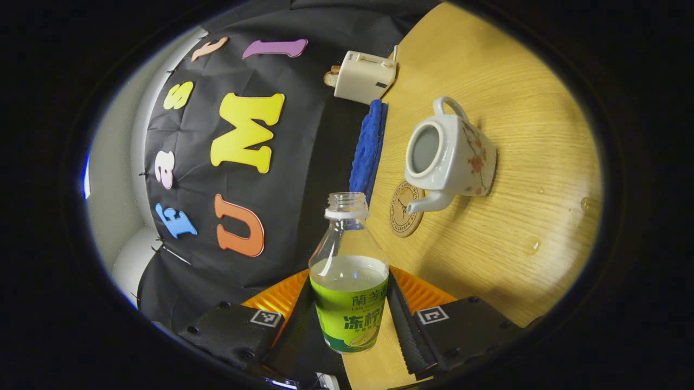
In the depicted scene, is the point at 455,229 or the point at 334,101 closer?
the point at 455,229

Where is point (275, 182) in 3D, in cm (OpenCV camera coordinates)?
(-25.6, -6.5, 58.9)

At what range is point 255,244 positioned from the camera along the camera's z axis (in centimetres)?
65.4

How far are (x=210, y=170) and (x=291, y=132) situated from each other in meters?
0.397

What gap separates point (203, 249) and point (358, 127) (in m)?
0.986

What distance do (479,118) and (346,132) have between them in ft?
1.750

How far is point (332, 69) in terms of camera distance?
39.5 centimetres

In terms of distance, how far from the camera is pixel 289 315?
6.7 centimetres

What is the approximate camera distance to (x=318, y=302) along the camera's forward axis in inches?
4.04

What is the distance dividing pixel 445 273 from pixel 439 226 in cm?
5.4

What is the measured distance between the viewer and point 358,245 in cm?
10.6

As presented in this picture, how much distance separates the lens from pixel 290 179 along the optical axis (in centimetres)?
58.8

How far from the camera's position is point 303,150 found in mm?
570

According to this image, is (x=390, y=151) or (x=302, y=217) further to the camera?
(x=302, y=217)

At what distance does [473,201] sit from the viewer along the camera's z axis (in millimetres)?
113

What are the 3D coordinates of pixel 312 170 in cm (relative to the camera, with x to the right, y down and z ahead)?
(-12.0, -11.2, 59.0)

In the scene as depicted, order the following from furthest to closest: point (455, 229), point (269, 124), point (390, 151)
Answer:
point (269, 124) > point (390, 151) > point (455, 229)
